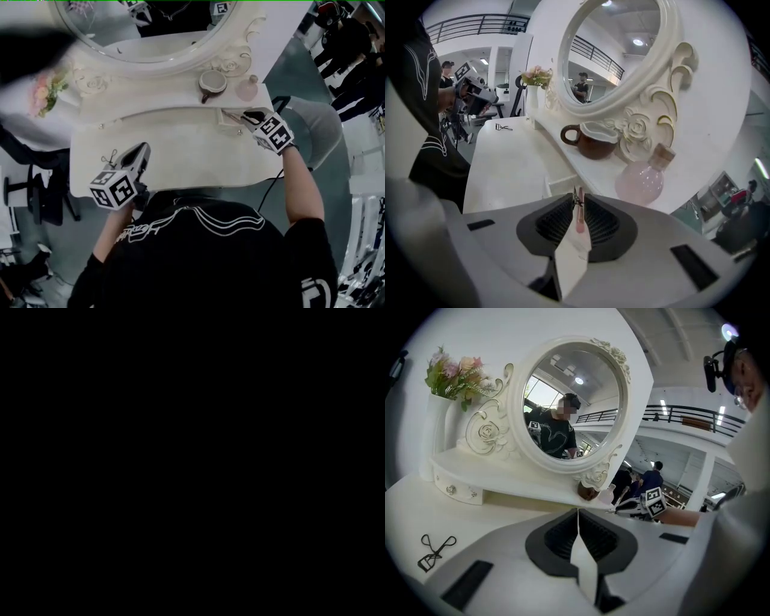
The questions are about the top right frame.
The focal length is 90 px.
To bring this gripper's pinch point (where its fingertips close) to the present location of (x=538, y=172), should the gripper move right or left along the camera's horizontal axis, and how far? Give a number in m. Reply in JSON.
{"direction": "left", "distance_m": 0.117}

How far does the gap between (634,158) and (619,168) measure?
47 mm

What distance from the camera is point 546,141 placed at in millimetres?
402

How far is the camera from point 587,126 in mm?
218

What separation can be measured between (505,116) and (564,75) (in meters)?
1.459

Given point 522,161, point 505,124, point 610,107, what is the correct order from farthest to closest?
point 505,124
point 522,161
point 610,107

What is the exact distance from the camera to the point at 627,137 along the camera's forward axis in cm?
20.1

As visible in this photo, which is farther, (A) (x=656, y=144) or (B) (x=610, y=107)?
(B) (x=610, y=107)

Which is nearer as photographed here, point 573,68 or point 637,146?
point 637,146

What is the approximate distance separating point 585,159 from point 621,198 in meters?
0.116

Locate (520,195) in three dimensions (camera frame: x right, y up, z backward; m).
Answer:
(-0.143, -0.110, -0.188)

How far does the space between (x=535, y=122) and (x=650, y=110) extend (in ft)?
1.643

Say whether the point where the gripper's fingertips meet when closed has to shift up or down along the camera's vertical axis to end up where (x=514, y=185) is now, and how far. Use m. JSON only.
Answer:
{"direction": "down", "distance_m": 0.037}

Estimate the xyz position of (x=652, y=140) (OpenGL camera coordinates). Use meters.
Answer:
(0.156, 0.022, -0.162)

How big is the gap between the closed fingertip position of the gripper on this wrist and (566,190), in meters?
0.107

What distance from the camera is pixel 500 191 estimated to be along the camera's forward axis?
17.8cm

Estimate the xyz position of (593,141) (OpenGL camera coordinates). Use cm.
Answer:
(3.0, 2.0, -18.2)

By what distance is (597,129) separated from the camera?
24.2 centimetres

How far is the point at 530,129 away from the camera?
0.476m

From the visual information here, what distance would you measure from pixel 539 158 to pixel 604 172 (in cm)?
22.9

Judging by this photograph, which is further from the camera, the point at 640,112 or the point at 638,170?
the point at 640,112

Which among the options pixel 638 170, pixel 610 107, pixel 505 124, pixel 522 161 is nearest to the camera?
pixel 638 170

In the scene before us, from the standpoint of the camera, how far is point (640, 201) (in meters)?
0.119

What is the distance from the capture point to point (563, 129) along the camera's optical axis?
0.650 feet

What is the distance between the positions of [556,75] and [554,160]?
422mm

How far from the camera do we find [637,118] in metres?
0.180

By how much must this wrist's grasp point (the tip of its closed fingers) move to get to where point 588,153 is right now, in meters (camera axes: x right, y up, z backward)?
(0.029, 0.049, -0.098)
